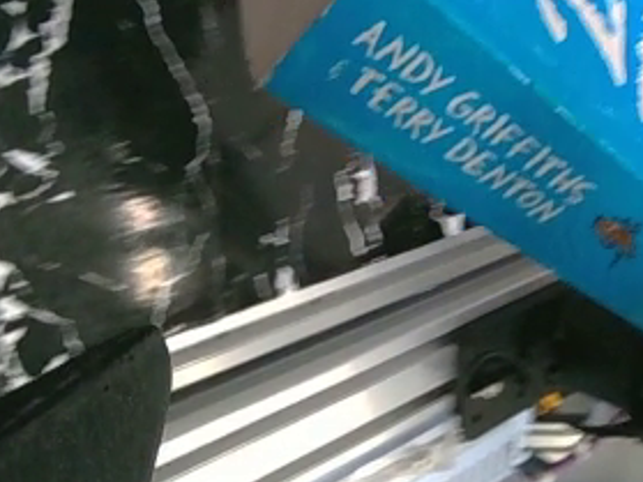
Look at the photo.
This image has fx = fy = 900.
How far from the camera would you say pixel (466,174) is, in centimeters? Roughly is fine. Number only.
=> 12
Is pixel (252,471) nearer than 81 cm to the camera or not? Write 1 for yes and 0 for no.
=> 1
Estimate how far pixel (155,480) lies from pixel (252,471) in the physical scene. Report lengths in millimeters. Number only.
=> 49
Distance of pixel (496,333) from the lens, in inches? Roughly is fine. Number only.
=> 19
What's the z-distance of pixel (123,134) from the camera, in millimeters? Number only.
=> 319
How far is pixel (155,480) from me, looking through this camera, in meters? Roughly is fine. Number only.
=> 0.37
